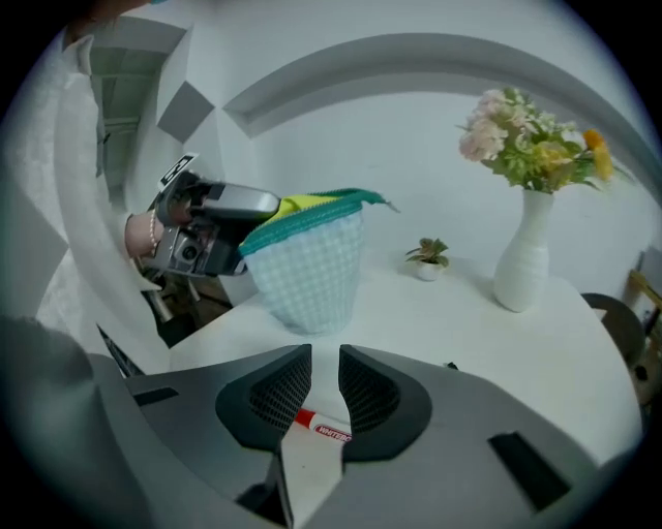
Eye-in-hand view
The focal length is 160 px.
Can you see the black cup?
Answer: nope
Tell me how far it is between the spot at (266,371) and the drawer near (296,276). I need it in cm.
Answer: This photo doesn't show any drawer.
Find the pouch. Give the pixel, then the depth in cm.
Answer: (310,273), 13.6 cm
